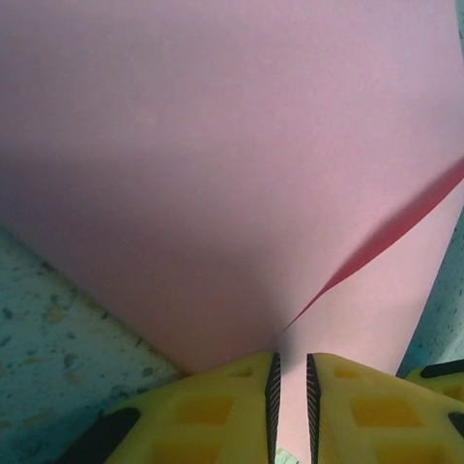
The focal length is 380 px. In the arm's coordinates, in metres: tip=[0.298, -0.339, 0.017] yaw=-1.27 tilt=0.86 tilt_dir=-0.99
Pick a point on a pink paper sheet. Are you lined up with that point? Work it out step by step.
Pink paper sheet: pixel (214, 159)
Where the gripper would land, going straight down: (276, 360)
Offset right in the picture ≈ -0.016 m
Offset up in the picture ≈ 0.052 m
Picture right, in the arm's axes = (cos(yaw), sin(yaw)) = (cos(-1.27), sin(-1.27)) = (0.296, -0.955)
Picture up, in the arm's axes = (-sin(yaw), cos(yaw)) = (0.955, 0.296)
Move = offset right × picture right + offset up × picture up = -0.016 × (0.296, -0.955) + 0.052 × (0.955, 0.296) = (0.045, 0.031) m
Target = tip + move = (0.298, -0.339) + (0.045, 0.031) = (0.343, -0.308) m
Length of the move = √(0.045² + 0.031²) = 0.055 m
Lined up (within 0.02 m)? 0.055 ≥ 0.02, so no
